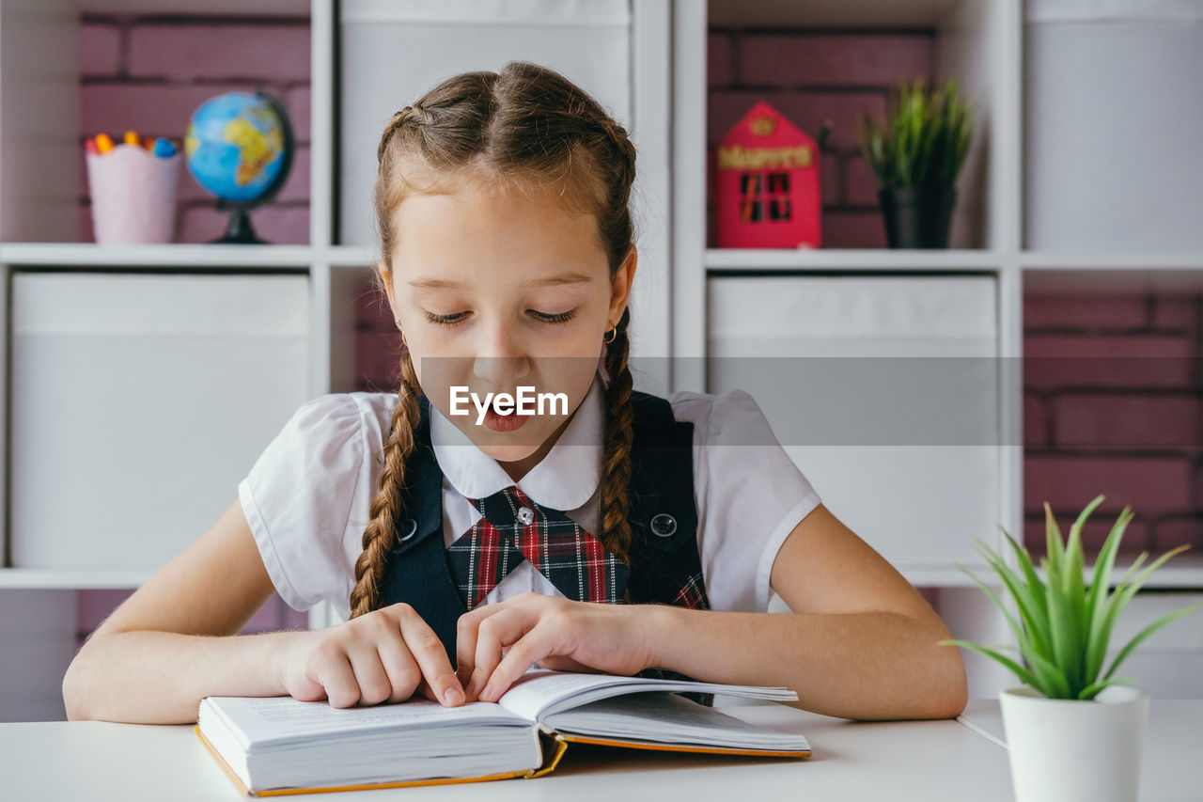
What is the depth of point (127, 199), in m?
1.521
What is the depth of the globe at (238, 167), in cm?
151.4
